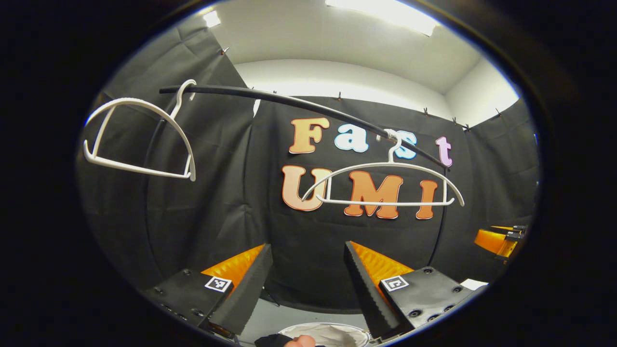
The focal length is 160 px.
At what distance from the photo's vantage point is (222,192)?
32.54 inches

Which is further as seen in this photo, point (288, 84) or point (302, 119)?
point (288, 84)

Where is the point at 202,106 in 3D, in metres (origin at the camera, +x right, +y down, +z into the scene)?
(-0.528, -0.393, 0.566)

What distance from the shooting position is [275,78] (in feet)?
4.43

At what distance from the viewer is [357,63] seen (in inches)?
62.61

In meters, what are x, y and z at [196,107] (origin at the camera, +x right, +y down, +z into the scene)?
(-0.534, -0.373, 0.526)

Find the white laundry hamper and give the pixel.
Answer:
[337, 333]

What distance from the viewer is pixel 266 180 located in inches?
39.91

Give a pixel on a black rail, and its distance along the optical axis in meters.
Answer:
[288,100], 0.233 meters

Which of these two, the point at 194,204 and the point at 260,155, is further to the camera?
the point at 260,155

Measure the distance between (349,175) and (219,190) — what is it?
2.540 feet

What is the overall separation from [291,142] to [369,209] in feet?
2.26

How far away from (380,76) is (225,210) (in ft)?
8.04

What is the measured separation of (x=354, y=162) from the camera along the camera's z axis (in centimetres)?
87.2

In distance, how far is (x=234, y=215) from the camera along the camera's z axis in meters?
0.88

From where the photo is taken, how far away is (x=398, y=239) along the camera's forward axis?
2.451ft

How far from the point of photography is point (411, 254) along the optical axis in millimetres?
691

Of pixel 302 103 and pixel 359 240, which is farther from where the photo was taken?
pixel 359 240

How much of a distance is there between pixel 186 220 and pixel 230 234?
1.136 ft
